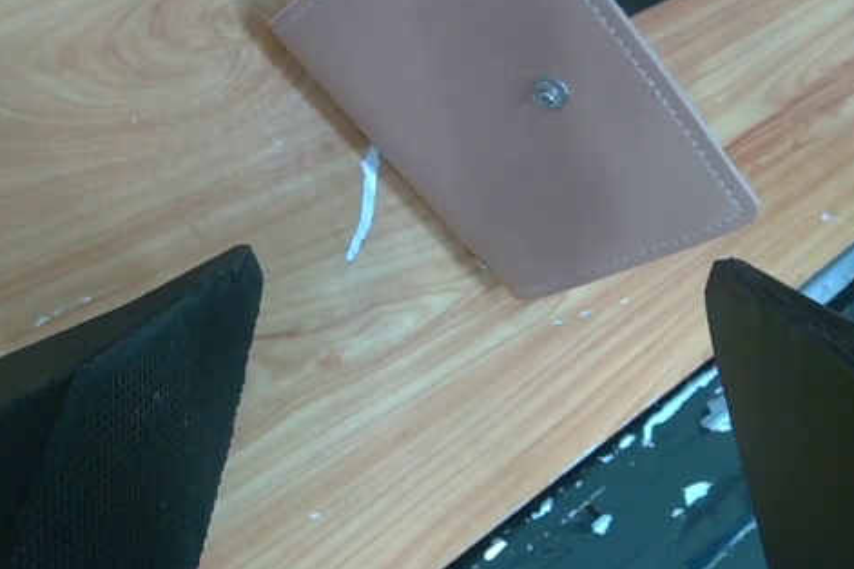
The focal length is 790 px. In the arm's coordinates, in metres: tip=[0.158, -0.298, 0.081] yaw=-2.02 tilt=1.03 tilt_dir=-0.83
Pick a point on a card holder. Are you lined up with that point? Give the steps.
Card holder: at (461, 35)
Where the gripper would land if lowered vertically: (343, 251)
Error right in the picture ≈ 0.007 m
Error up in the picture ≈ 0.051 m
Picture right, in the arm's axes = (cos(yaw), sin(yaw)) = (cos(-2.02), sin(-2.02)) = (-0.434, -0.901)
Picture up, in the arm's axes = (-sin(yaw), cos(yaw)) = (0.901, -0.434)
Move = error right · picture right + error up · picture up = 0.007 · (-0.434, -0.901) + 0.051 · (0.901, -0.434) = (0.043, -0.028) m
Target = tip + move = (0.158, -0.298) + (0.043, -0.028) = (0.201, -0.326) m
Length of the move = √(0.043² + (-0.028)²) = 0.051 m
Lined up (within 0.02 m)? 0.051 ≥ 0.02, so no
